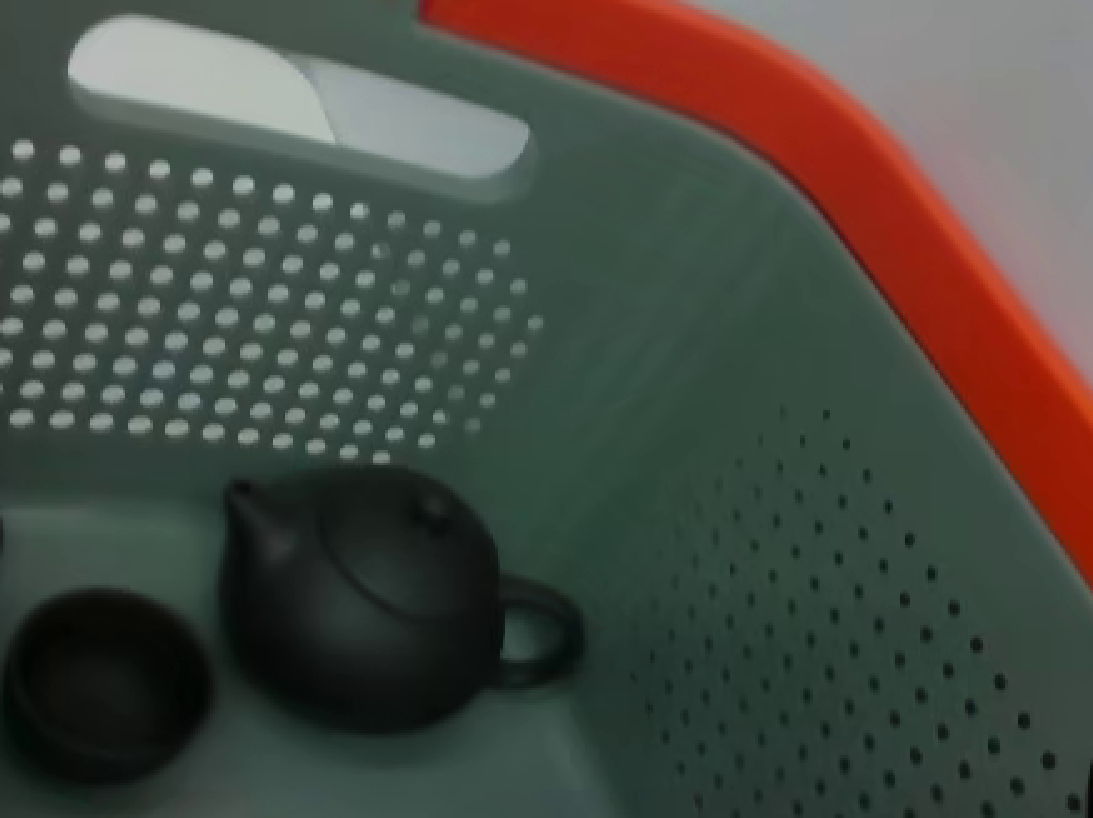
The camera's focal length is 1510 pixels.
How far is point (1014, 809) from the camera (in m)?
0.33
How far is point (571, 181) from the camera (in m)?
0.38
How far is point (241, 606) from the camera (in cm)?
40.3
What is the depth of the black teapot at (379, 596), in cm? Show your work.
Real span ≈ 7.8 cm
Endpoints: (226, 622), (505, 576)
Span in the image = √((505 - 226)² + (622 - 576)²) = 283 px
Distance from the camera = focal length · real span / span in the image = 1510 · 7.8 / 283 = 41.6 cm
